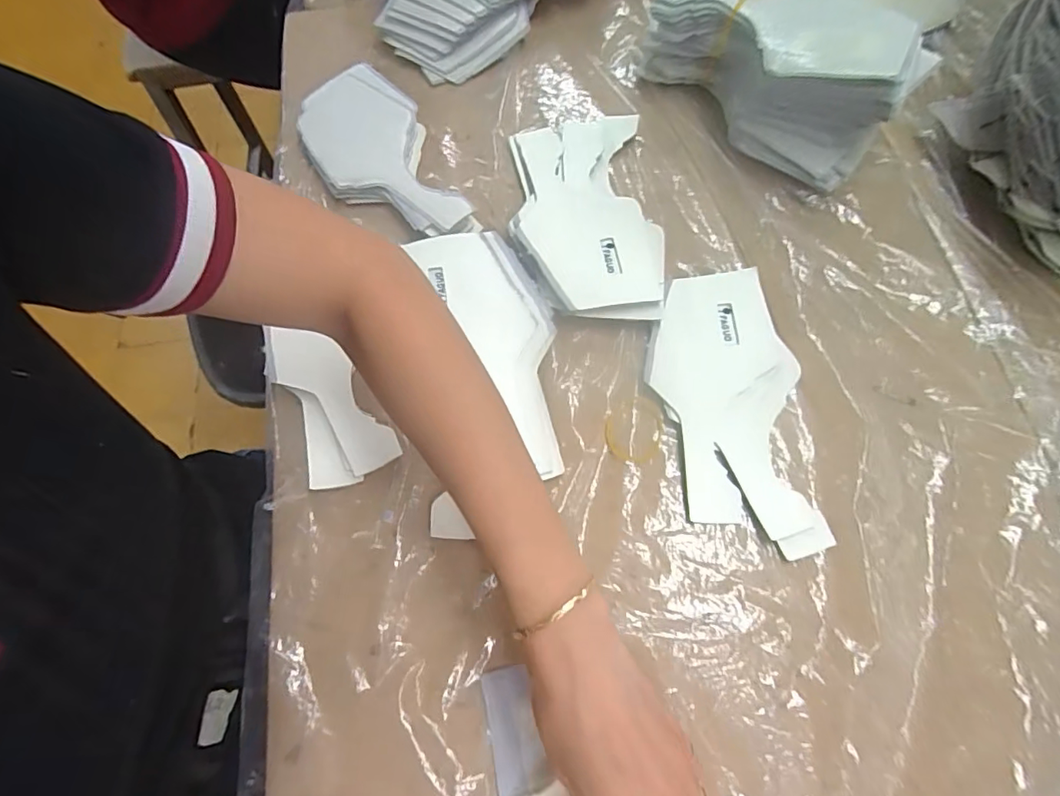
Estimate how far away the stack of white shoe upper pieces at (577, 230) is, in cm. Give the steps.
Opposite edges: (586, 121), (586, 317)
Actual size ~ 15.9 cm
Apparent size = 317 - 121 = 196 px
Focal length ~ 520 px
Depth = focal length * actual size / apparent size = 520 * 15.9 / 196 = 42.2 cm
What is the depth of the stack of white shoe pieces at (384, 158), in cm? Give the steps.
Opposite edges: (345, 70), (434, 236)
Actual size ~ 16.3 cm
Apparent size = sqrt((434 - 345)**2 + (236 - 70)**2) = 188 px
Depth = focal length * actual size / apparent size = 520 * 16.3 / 188 = 45.1 cm
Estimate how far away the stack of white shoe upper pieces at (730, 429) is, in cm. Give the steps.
Opposite edges: (731, 271), (790, 562)
Actual size ~ 20.9 cm
Apparent size = sqrt((790 - 731)**2 + (562 - 271)**2) = 297 px
Depth = focal length * actual size / apparent size = 520 * 20.9 / 297 = 36.6 cm
